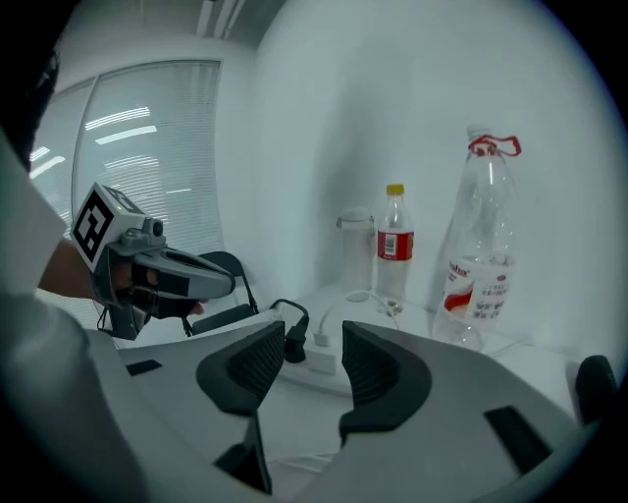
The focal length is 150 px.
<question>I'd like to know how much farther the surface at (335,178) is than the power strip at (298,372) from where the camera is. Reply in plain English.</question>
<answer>The extra depth of the surface at (335,178) over the power strip at (298,372) is 181 millimeters.</answer>
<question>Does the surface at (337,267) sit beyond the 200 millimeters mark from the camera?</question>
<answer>Yes.</answer>
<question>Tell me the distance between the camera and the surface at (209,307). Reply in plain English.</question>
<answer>The photo places the surface at (209,307) at a depth of 915 millimeters.</answer>
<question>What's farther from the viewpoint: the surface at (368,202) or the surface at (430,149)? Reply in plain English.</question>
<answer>Of the pair the surface at (368,202) and the surface at (430,149), the one farther out is the surface at (368,202).</answer>
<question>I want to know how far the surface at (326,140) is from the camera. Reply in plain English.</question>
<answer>The z-distance from the camera to the surface at (326,140) is 335 millimeters.</answer>
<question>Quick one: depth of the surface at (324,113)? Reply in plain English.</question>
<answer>The range from the camera to the surface at (324,113) is 314 millimeters.</answer>
